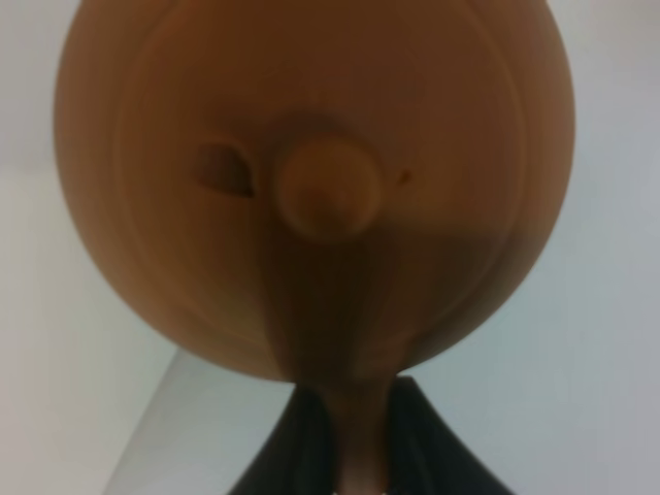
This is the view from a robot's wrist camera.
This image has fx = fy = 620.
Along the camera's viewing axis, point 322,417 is 10 centimeters out.
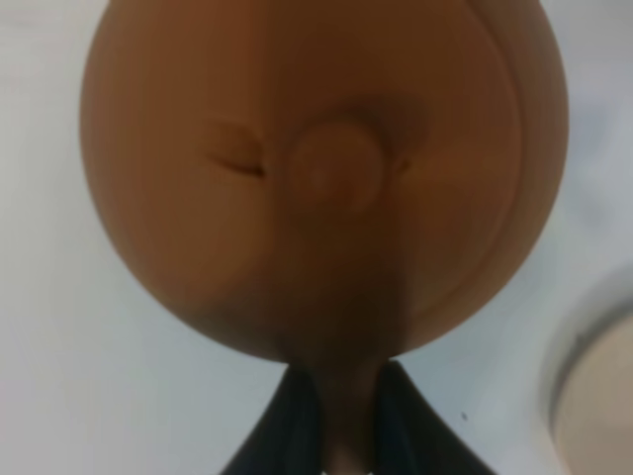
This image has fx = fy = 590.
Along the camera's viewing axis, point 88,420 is 26 centimeters out.
